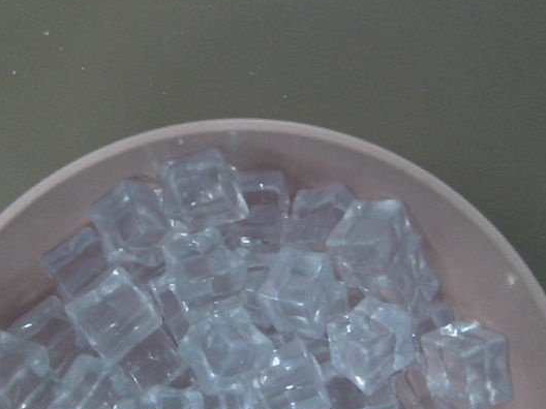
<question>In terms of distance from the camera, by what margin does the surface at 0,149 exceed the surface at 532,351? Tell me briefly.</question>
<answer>Approximately 8.5 centimeters.</answer>
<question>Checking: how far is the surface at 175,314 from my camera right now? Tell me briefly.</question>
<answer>16.9 centimeters or so.</answer>
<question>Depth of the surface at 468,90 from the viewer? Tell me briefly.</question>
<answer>Somewhere near 24.6 centimeters.</answer>
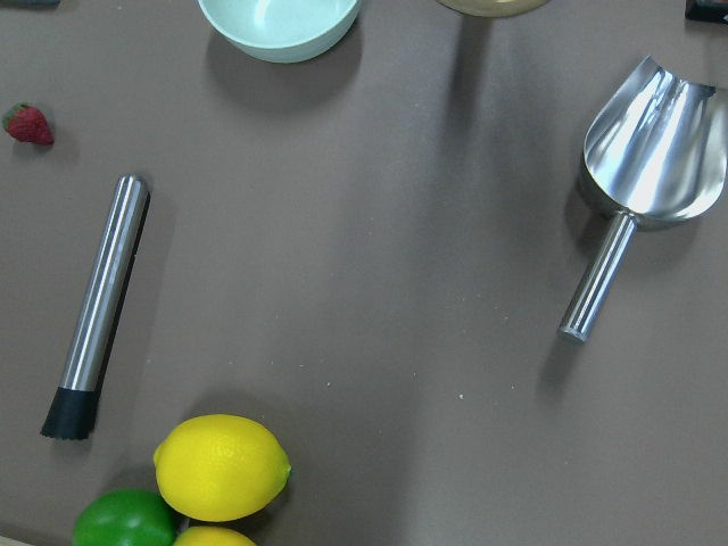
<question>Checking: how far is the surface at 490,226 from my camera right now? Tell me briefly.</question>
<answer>40.1 centimeters or so.</answer>
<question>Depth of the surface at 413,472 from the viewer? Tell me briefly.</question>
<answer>Somewhere near 37.2 centimeters.</answer>
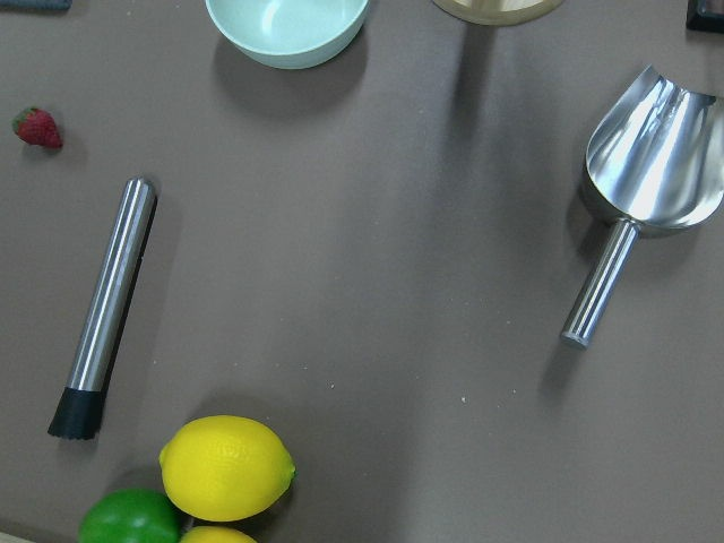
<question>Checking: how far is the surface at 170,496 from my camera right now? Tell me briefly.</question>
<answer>34.2 centimeters or so.</answer>
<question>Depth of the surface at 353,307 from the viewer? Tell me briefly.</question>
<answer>Somewhere near 40.3 centimeters.</answer>
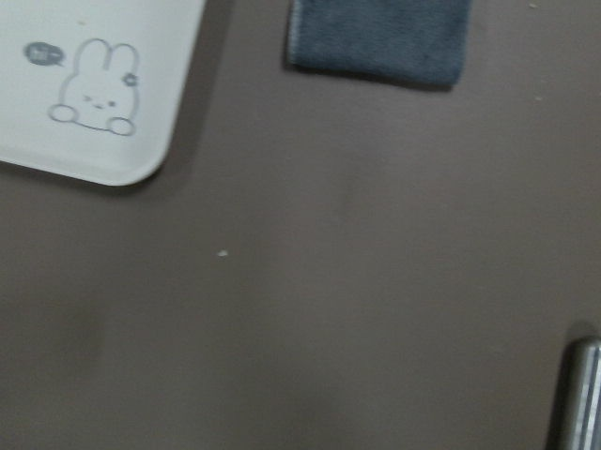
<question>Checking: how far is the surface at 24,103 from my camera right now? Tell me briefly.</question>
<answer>30.2 centimeters or so.</answer>
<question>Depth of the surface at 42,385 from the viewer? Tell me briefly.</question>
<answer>Somewhere near 30.1 centimeters.</answer>
